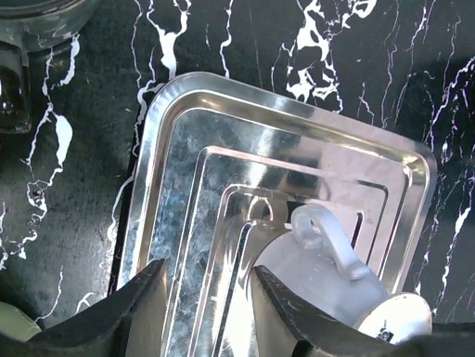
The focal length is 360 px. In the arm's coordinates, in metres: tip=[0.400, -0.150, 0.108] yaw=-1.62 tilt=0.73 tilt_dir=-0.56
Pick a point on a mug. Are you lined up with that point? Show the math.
Mug: at (6, 28)
Going straight down, the gripper lands at: (153, 222)
Offset right in the picture: about -0.066 m
Offset up in the picture: about 0.087 m
Picture right, in the arm's axes = (cos(yaw), sin(yaw)) = (cos(-1.62), sin(-1.62)) = (-0.049, -0.999)
Picture up, in the arm's axes = (-sin(yaw), cos(yaw)) = (0.999, -0.049)
Move = offset right * picture right + offset up * picture up = -0.066 * (-0.049, -0.999) + 0.087 * (0.999, -0.049) = (0.090, 0.062) m
New position = tip + move = (0.400, -0.150) + (0.090, 0.062) = (0.490, -0.088) m
Distance to move = sqrt(0.090^2 + 0.062^2) = 0.109 m
Lined up (within 0.02 m)? 0.109 >= 0.02, so no
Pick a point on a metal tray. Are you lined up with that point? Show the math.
Metal tray: at (236, 153)
Going straight down, the gripper lands at: (153, 222)
Offset right in the picture: about 0.057 m
Offset up in the picture: about 0.043 m
Picture right, in the arm's axes = (cos(yaw), sin(yaw)) = (cos(-1.62), sin(-1.62)) = (-0.049, -0.999)
Picture up, in the arm's axes = (-sin(yaw), cos(yaw)) = (0.999, -0.049)
Move = offset right * picture right + offset up * picture up = 0.057 * (-0.049, -0.999) + 0.043 * (0.999, -0.049) = (0.040, -0.059) m
New position = tip + move = (0.400, -0.150) + (0.040, -0.059) = (0.440, -0.209) m
Distance to move = sqrt(0.040^2 + (-0.059)^2) = 0.071 m
Lined up (within 0.02 m)? 0.071 >= 0.02, so no
